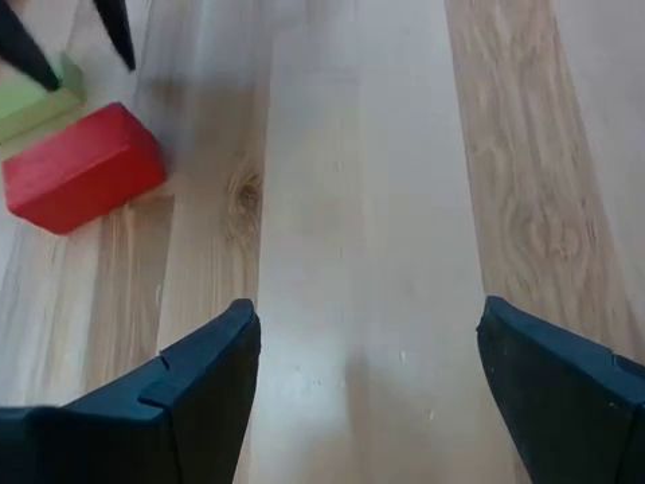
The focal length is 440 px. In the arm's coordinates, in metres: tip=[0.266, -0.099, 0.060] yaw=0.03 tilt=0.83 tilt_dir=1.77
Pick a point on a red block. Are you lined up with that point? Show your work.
Red block: at (74, 176)
Spot straight below the gripper: (384, 366)
Offset right in the image ≈ -0.126 m
Offset up in the image ≈ 0.078 m
Image right, in the arm's axes = (cos(yaw), sin(yaw)) = (cos(0.03), sin(0.03)) = (1.000, 0.030)
Image up, in the arm's axes = (-sin(yaw), cos(yaw)) = (-0.030, 1.000)
Move = offset right * image right + offset up * image up = -0.126 * (1.000, 0.030) + 0.078 * (-0.030, 1.000) = (-0.128, 0.074) m
Target = tip + move = (0.266, -0.099) + (-0.128, 0.074) = (0.138, -0.025) m
Length of the move = sqrt((-0.128)^2 + 0.074^2) = 0.148 m
Lined up (within 0.02 m)? 0.148 >= 0.02, so no
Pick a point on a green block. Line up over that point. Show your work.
Green block: at (11, 106)
Spot straight below the gripper: (384, 366)
Offset right in the image ≈ -0.190 m
Offset up in the image ≈ 0.139 m
Image right, in the arm's axes = (cos(yaw), sin(yaw)) = (cos(0.03), sin(0.03)) = (1.000, 0.030)
Image up, in the arm's axes = (-sin(yaw), cos(yaw)) = (-0.030, 1.000)
Move = offset right * image right + offset up * image up = -0.190 * (1.000, 0.030) + 0.139 * (-0.030, 1.000) = (-0.194, 0.133) m
Target = tip + move = (0.266, -0.099) + (-0.194, 0.133) = (0.072, 0.034) m
Length of the move = sqrt((-0.194)^2 + 0.133^2) = 0.235 m
Lined up to begin with (within 0.02 m)? 0.235 >= 0.02, so no
